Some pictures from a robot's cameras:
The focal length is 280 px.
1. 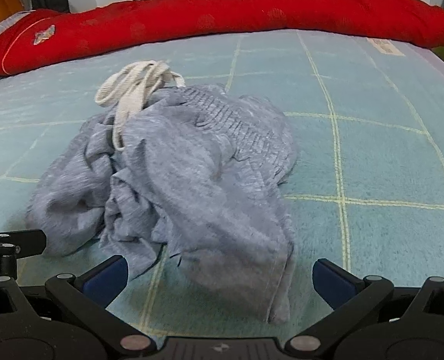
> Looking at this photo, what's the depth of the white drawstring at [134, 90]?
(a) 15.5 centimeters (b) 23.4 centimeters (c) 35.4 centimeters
(b)
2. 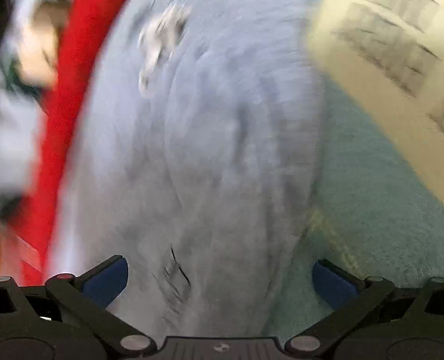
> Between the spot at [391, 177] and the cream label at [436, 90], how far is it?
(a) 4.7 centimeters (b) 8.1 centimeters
(a)
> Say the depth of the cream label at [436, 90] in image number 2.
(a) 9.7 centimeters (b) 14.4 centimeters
(a)
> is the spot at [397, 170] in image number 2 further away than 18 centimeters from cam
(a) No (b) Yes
(a)
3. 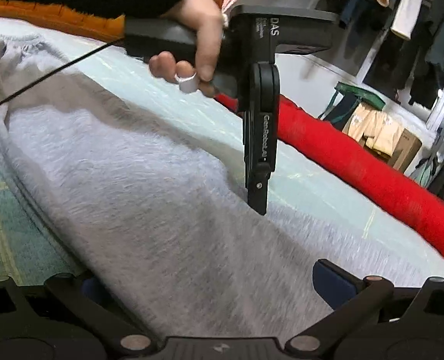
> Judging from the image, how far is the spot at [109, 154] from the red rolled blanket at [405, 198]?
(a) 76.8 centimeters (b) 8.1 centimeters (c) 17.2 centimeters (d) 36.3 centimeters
(a)
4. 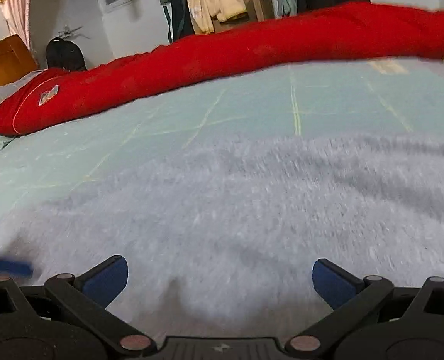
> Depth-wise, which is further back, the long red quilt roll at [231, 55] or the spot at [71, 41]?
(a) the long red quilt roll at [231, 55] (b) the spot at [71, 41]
(b)
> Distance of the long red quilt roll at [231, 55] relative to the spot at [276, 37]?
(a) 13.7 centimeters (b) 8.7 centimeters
(a)
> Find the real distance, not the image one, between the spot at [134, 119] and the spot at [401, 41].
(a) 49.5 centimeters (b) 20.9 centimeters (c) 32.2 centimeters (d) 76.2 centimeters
(d)
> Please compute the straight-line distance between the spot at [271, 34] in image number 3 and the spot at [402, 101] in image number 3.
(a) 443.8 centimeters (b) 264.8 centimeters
(b)
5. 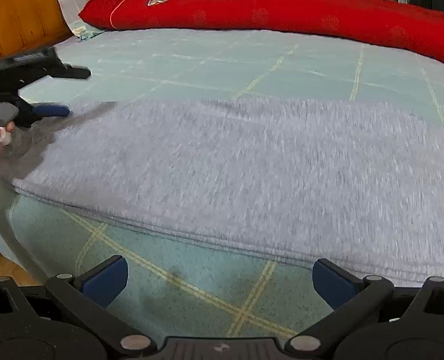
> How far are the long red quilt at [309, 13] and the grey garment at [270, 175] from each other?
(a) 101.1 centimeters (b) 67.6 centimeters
(b)
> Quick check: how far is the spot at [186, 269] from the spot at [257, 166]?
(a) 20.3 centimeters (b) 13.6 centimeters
(b)
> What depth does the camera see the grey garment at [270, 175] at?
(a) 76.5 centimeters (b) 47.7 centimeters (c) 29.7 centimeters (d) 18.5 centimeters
(c)
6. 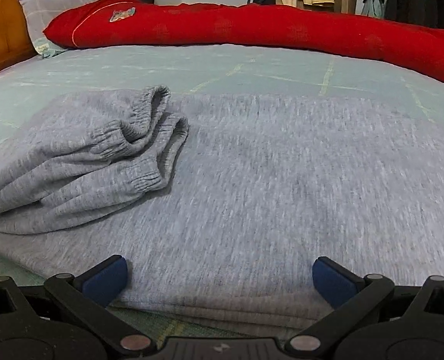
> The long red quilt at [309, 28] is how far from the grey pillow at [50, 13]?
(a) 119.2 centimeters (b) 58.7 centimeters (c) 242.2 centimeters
(a)
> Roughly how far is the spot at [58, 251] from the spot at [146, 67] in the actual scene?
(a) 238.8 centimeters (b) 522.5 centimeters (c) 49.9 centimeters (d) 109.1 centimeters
(c)
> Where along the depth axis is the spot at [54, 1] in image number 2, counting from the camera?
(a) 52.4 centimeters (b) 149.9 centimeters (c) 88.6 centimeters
(b)
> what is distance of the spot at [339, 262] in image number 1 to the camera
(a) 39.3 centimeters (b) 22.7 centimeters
(b)
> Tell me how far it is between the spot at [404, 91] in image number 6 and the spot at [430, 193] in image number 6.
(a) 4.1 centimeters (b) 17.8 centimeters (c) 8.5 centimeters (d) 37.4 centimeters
(d)
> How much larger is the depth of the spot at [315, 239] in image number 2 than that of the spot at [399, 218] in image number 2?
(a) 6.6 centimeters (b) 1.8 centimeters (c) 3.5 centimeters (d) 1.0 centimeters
(c)
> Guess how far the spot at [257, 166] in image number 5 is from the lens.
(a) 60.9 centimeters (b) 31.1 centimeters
(b)
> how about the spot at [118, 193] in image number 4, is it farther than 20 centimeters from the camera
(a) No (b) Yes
(b)
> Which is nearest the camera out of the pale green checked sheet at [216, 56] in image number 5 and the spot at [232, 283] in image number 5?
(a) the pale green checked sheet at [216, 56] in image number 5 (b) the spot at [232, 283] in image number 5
(b)
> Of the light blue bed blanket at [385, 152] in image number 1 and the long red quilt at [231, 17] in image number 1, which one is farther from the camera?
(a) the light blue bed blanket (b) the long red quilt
(b)
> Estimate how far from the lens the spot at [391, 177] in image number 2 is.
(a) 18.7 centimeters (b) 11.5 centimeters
(b)
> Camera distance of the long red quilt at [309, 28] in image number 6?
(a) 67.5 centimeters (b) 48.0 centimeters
(a)
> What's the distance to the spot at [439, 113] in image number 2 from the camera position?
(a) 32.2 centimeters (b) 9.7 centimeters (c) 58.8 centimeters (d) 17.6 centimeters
(b)
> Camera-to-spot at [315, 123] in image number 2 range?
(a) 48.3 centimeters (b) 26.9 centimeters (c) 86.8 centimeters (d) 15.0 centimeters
(d)
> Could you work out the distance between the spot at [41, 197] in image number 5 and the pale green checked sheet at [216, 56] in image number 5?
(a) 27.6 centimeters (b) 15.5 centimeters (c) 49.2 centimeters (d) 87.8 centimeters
(c)
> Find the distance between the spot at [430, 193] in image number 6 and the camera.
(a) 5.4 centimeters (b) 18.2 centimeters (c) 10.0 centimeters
(b)
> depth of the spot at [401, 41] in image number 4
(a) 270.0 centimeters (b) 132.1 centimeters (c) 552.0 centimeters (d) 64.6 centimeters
(d)
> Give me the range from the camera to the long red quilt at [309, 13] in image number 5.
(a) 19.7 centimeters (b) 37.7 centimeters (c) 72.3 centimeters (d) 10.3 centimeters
(c)
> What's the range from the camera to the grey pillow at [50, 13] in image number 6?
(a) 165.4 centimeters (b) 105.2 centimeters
(b)
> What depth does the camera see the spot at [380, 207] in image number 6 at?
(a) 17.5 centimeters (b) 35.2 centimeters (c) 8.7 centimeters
(a)
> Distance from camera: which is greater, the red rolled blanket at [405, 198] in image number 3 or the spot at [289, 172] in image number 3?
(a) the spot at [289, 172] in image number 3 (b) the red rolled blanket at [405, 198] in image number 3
(b)
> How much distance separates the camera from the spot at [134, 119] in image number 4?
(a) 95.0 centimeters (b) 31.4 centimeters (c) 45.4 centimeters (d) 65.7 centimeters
(d)
